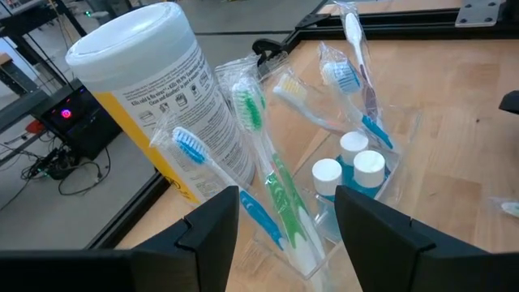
Query: Were the blue-bristled toothbrush seen at [190, 144] dragged directly away from the gripper, would it drift left or right in this view?
Result: Left
Query: If the blue-bristled toothbrush seen at [190, 144] and the brush seen at [289, 89] were packed in a box in reverse order from how the photo shows them, which side would the brush seen at [289, 89] be on, right or left?
Result: Left
